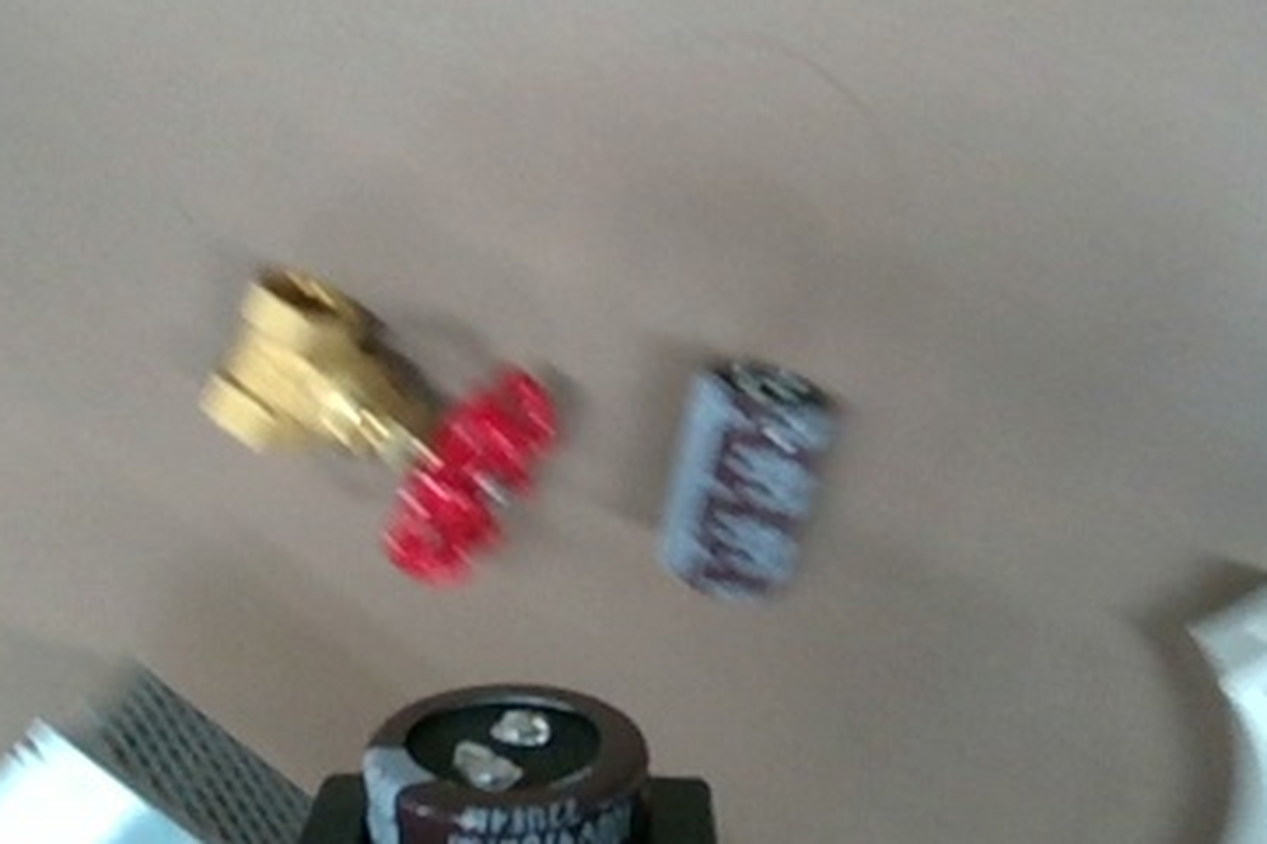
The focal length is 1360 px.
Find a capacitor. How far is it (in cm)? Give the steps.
Location: (761, 425)
Edge pixels: (717, 593), (774, 365)
Size in pixels = √((774 - 717)² + (593 - 365)²) = 235 px
Real size ≈ 5.3 cm
Depth = focal length · real size / size in pixels = 1360 · 5.3 / 235 = 30.7 cm
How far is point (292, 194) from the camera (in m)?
0.31
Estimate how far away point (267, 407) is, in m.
0.30
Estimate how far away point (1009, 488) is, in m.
0.32
